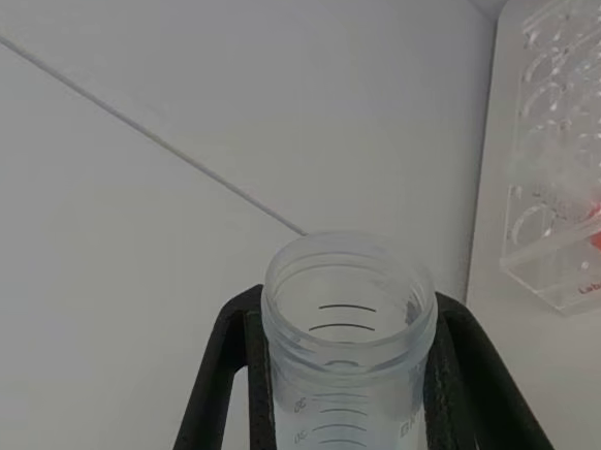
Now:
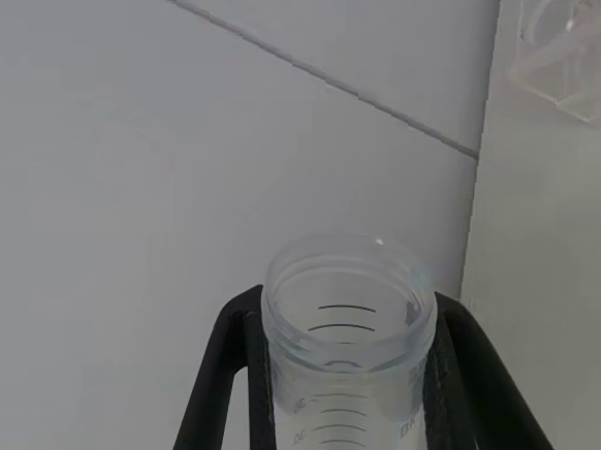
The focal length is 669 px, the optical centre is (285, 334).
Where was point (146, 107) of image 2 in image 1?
[194, 266]
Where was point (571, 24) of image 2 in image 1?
[550, 232]
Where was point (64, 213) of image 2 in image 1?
[119, 347]
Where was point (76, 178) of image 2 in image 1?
[132, 318]
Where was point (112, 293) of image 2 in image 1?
[152, 422]
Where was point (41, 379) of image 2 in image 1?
out of view
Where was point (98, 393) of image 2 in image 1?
out of view
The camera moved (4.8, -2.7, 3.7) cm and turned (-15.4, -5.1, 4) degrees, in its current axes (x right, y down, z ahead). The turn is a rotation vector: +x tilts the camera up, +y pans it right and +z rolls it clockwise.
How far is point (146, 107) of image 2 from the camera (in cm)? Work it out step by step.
Match in image 1: (194, 266)
Lens distortion: small
Without the rotation = (194, 266) rotated by (15.4, 5.1, -4) degrees = (239, 81)
Shift in x = 239 - 146 = 93 px
Pixels from centre = 239 - 285 = -46 px
Depth = (focal length × move right - pixels from centre × move ahead) / shift = (669 × 4.8 - (-46) × 3.7) / 93 = (3211.2 - (-170.2)) / 93 = 3381.4 / 93 = 36.4 cm
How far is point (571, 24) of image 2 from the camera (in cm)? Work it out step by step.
Match in image 1: (550, 232)
Lens distortion: small
Without the rotation = (550, 232) rotated by (15.4, 5.1, -4) degrees = (634, 2)
Shift in x = 634 - 571 = 63 px
Pixels from centre = 634 - 285 = 349 px
Depth = (focal length × move right - pixels from centre × move ahead) / shift = (669 × 4.8 - 349 × 3.7) / 63 = (3211.2 - 1291.3) / 63 = 1919.9 / 63 = 30.5 cm
